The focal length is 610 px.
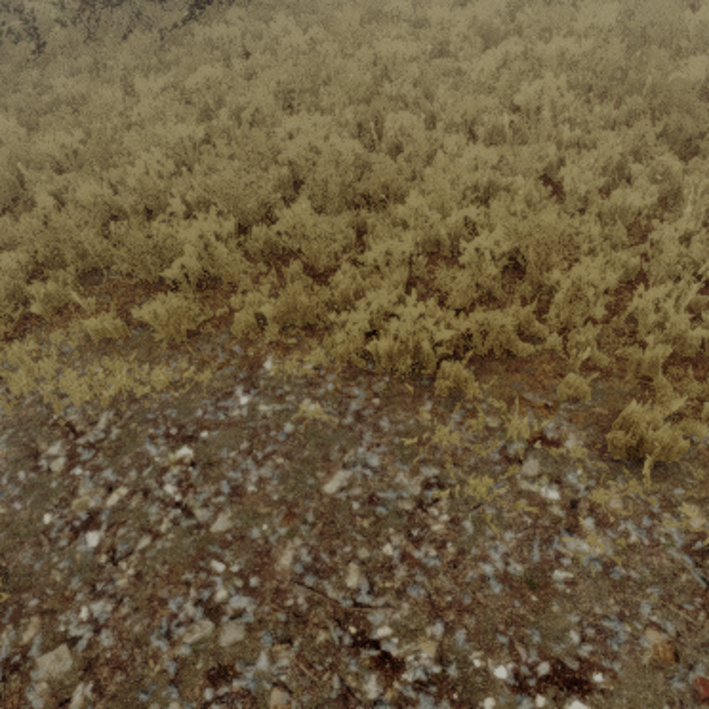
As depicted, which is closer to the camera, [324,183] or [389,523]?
[389,523]

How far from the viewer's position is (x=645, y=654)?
3.99m

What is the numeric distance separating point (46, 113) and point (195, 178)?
4188mm

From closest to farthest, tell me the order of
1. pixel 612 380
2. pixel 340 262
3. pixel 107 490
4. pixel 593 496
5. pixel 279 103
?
pixel 593 496 → pixel 107 490 → pixel 612 380 → pixel 340 262 → pixel 279 103

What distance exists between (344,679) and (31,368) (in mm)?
4394

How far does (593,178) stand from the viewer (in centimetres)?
707

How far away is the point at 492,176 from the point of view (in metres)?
7.23

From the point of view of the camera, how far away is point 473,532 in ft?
15.1

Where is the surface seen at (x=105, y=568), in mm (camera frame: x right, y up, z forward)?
(-1996, -1721, 4540)

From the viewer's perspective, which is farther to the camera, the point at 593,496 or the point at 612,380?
the point at 612,380

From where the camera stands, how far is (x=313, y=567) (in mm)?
4478

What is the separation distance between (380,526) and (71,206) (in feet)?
17.2

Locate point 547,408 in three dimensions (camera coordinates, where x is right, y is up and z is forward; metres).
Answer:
(1.60, -0.49, 5.35)

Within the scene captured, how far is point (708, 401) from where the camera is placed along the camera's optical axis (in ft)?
17.3

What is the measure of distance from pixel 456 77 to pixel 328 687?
8.04 metres

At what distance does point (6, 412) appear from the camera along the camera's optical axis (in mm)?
5670

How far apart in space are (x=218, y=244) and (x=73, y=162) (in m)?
3.59

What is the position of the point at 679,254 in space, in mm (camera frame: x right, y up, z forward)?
(2966, 882, 6178)

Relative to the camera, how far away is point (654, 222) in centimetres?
640

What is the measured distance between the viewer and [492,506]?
4.76m

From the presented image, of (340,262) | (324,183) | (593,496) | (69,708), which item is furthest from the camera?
(324,183)

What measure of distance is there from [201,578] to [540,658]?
2457 mm

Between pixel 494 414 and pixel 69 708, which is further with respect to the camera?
pixel 494 414
